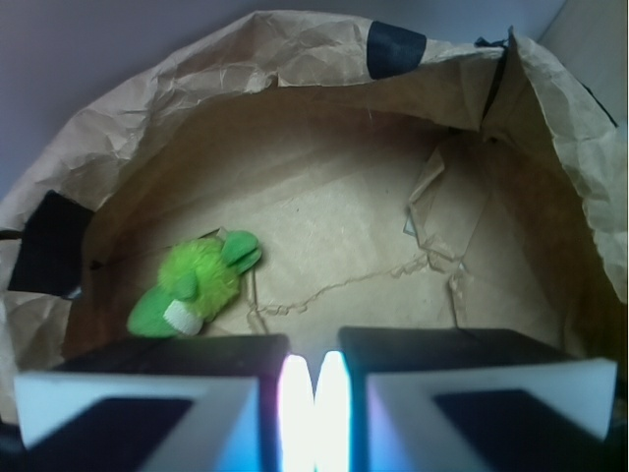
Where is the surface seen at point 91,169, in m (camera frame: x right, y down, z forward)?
(-0.078, -0.027, 0.118)

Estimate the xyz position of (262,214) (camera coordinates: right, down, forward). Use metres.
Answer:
(-0.022, -0.016, 0.202)

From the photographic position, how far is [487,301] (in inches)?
7.18

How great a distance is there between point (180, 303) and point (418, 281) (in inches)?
5.22

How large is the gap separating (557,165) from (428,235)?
0.090 metres

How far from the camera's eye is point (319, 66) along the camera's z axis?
0.125m

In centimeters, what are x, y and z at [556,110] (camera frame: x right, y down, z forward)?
(8.2, -4.2, 9.6)

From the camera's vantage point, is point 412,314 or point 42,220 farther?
point 412,314

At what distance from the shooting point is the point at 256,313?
0.192 m

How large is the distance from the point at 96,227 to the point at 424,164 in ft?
0.594

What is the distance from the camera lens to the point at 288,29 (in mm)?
118

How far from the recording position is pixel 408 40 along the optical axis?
111 millimetres

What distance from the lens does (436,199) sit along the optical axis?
19.4 cm

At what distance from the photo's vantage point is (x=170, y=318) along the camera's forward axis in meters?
0.160

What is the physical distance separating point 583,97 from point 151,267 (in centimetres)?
21.9

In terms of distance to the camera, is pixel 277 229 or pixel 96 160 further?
pixel 277 229

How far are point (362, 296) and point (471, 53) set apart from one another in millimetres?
131

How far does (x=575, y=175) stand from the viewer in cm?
9.7

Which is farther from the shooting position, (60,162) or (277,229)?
(277,229)

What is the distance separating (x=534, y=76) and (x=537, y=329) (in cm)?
14.4

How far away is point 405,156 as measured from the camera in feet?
0.651
